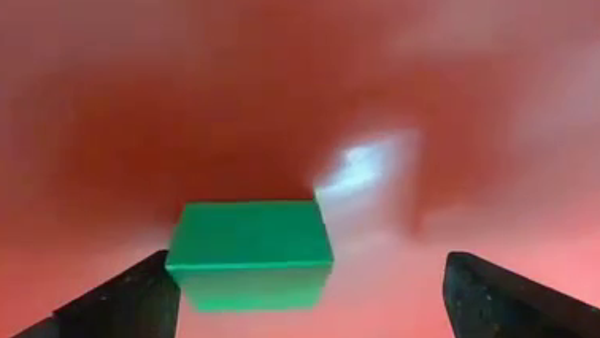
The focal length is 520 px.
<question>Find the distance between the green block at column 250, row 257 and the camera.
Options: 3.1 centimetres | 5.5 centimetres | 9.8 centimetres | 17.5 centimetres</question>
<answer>9.8 centimetres</answer>
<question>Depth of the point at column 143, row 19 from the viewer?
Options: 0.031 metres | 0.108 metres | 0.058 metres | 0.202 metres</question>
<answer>0.108 metres</answer>
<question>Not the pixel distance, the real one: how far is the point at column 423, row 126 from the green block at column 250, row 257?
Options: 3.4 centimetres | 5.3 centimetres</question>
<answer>5.3 centimetres</answer>
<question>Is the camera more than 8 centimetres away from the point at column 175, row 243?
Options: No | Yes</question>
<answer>Yes</answer>
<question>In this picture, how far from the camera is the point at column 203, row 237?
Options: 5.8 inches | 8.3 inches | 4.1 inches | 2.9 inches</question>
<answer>4.1 inches</answer>
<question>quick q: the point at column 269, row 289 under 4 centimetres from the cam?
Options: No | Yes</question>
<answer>No</answer>
